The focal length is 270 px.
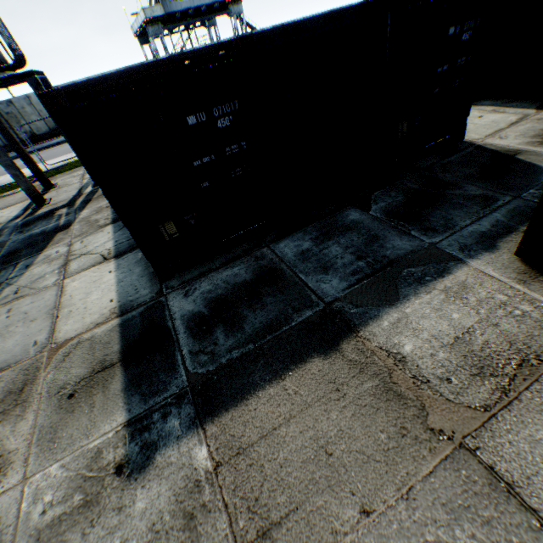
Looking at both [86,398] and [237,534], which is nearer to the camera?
[237,534]

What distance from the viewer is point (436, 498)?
2.15 m

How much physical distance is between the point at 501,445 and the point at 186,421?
118 inches

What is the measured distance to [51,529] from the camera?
2.54 meters

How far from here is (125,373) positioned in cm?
367

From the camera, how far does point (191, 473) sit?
8.63 ft

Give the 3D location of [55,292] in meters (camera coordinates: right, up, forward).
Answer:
(-4.41, -0.42, 5.54)

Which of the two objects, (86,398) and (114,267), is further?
(114,267)

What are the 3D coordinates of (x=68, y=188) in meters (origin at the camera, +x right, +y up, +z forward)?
(-8.33, 3.39, 11.13)

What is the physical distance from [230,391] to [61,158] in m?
20.0

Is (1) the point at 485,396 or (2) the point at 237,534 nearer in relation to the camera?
(2) the point at 237,534

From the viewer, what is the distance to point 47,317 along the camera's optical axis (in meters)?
4.96

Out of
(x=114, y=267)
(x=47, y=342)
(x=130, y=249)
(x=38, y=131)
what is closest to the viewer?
(x=47, y=342)

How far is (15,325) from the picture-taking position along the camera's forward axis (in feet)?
16.4

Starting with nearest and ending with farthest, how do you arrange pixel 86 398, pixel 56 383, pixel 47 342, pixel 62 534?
pixel 62 534 → pixel 86 398 → pixel 56 383 → pixel 47 342

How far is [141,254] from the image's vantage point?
19.5 feet

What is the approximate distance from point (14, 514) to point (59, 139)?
29.2 meters

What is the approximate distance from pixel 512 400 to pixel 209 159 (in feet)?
15.6

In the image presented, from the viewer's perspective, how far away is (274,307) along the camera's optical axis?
13.1ft

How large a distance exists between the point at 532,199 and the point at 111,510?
7.10m

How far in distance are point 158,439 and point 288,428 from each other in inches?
56.4

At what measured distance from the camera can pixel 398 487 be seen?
7.36 ft

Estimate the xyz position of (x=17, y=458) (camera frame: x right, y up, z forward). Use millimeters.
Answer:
(-2910, -2143, 3109)
